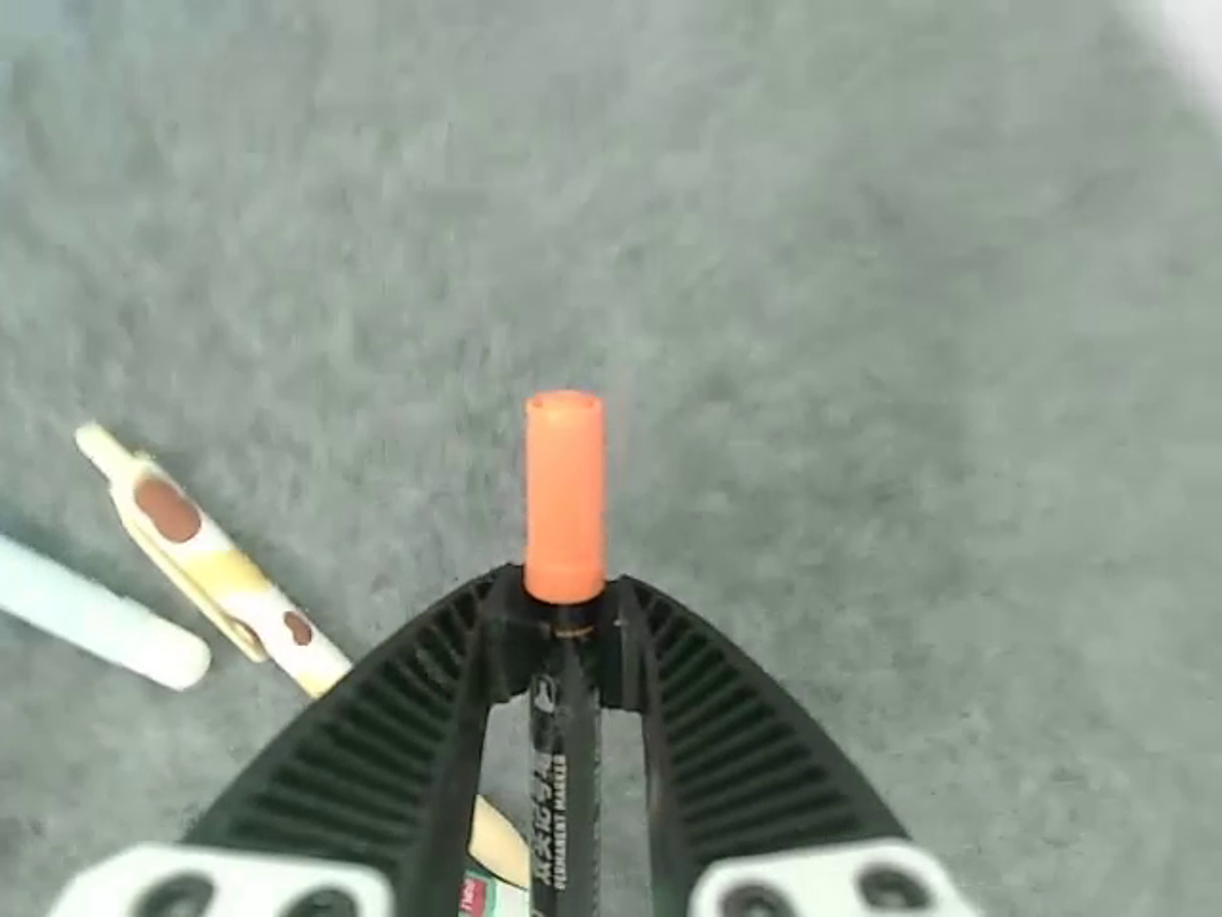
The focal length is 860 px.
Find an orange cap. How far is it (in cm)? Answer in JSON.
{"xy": [566, 493], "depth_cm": 12.2}
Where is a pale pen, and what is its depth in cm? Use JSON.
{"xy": [96, 614], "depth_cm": 19.1}
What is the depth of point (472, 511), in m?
0.22
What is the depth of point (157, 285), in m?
0.19
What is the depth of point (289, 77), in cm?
19.7
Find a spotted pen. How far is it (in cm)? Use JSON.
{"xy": [212, 566], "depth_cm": 19.8}
